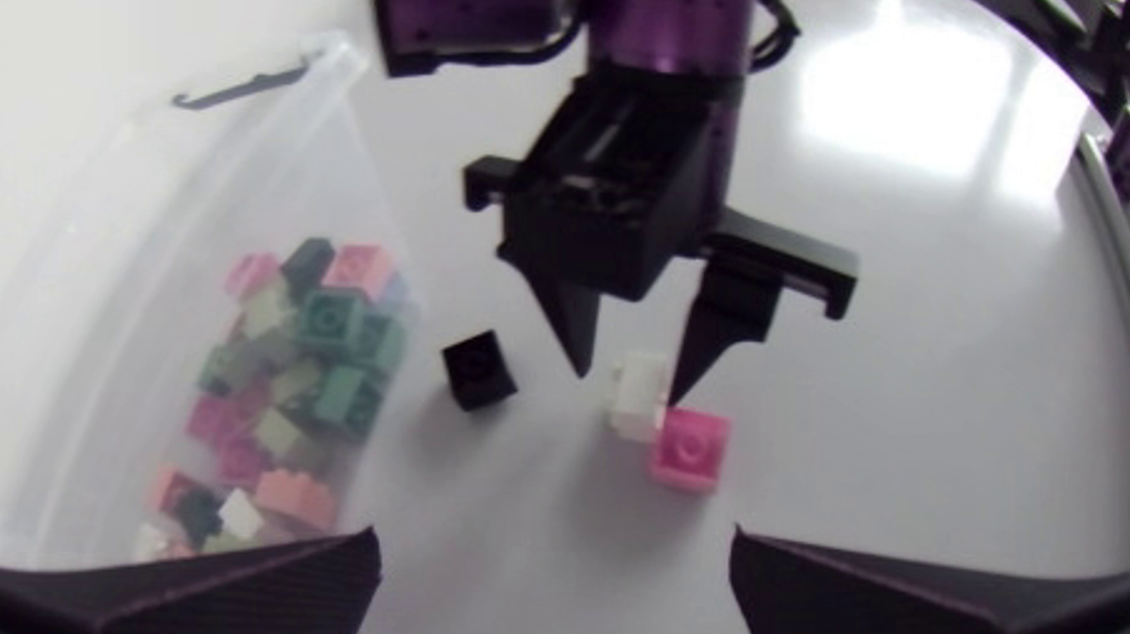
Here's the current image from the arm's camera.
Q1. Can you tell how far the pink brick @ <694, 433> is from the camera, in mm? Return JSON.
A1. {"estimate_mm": 251}

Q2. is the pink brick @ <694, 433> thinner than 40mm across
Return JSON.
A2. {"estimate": true}

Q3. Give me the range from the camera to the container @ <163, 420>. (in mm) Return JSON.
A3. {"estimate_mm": 156}

